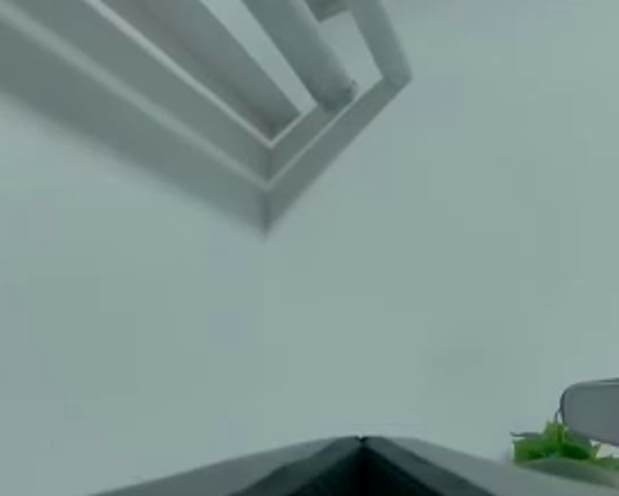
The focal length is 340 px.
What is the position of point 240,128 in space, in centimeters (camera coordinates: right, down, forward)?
(-20.4, -34.6, 97.9)

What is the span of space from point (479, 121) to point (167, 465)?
113.6cm

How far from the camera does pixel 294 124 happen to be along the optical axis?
1193 mm

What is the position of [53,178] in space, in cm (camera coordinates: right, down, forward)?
(-43.8, -12.2, 52.9)

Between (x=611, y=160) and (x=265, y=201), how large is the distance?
0.955 metres

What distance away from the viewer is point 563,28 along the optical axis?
0.798 m

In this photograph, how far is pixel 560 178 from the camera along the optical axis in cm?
69.0

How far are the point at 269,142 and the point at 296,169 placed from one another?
0.126 meters

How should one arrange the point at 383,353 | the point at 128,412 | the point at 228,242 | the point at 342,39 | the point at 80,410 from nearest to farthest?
the point at 80,410 < the point at 128,412 < the point at 383,353 < the point at 228,242 < the point at 342,39

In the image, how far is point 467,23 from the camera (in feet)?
3.227

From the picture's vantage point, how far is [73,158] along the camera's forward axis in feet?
1.845

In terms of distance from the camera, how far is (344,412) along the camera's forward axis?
0.778 meters

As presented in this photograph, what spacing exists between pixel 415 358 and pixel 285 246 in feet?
1.647

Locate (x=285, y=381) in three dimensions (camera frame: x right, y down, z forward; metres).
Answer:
(-0.070, 0.358, 0.889)

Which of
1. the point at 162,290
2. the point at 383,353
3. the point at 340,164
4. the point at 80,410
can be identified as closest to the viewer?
the point at 80,410

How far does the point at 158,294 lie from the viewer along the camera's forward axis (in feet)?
2.285

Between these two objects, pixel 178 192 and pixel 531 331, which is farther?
pixel 178 192

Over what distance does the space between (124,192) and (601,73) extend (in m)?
1.220

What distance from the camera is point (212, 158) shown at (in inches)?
34.46

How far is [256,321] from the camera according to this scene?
0.958 m

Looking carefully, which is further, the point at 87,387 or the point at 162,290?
the point at 162,290

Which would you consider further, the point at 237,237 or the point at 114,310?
the point at 237,237

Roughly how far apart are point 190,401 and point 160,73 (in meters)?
0.744
